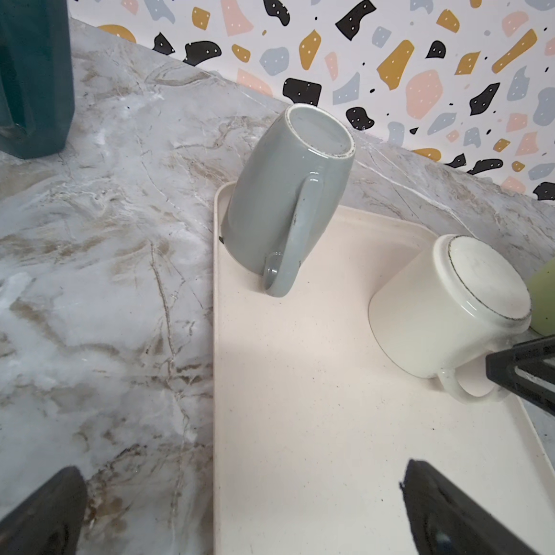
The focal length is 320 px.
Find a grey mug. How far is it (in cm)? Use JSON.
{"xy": [289, 188], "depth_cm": 20.8}
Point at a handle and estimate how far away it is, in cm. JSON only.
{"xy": [283, 264], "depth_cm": 21.4}
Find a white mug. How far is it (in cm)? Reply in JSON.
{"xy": [449, 312], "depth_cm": 21.4}
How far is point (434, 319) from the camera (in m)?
0.22
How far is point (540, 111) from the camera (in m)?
0.48
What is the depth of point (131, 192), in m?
0.27
